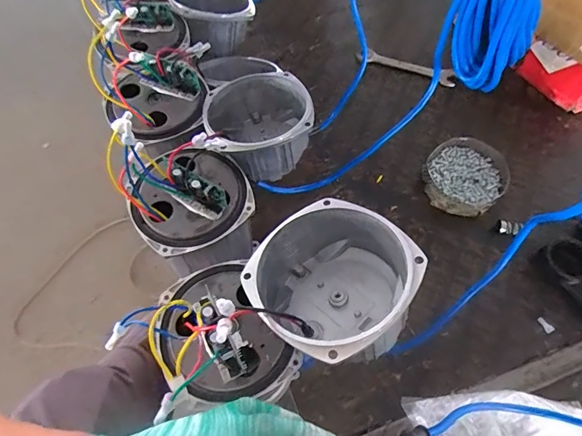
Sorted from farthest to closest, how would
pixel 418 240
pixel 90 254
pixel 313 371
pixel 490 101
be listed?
1. pixel 90 254
2. pixel 490 101
3. pixel 418 240
4. pixel 313 371

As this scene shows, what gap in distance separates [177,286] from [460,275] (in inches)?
17.86

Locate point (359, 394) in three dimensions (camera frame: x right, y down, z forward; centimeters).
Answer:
(9.8, 25.2, 56.4)

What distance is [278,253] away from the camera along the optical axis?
37.7cm

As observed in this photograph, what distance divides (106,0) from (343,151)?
0.466m

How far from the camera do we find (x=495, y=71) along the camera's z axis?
0.428 meters

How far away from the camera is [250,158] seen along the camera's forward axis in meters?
0.461

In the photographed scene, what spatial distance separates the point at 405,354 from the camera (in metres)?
0.589

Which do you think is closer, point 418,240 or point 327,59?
point 418,240

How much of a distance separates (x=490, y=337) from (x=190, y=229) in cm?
48.0

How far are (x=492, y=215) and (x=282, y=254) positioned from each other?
1.510 ft

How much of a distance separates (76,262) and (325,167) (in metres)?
1.472

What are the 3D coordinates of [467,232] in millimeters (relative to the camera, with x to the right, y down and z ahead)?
(300, 25, 671)

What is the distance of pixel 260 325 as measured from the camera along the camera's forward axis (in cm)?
37.6

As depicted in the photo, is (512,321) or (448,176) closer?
(512,321)

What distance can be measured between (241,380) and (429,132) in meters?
0.606

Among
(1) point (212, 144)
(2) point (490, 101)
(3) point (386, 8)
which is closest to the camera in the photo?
(1) point (212, 144)

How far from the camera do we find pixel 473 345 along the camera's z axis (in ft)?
1.963

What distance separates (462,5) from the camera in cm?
39.2

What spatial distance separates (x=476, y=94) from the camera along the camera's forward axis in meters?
0.832

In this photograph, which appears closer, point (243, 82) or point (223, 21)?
point (243, 82)

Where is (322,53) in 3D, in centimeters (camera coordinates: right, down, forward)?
(7.1, -37.4, 89.8)

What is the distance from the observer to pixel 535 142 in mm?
774
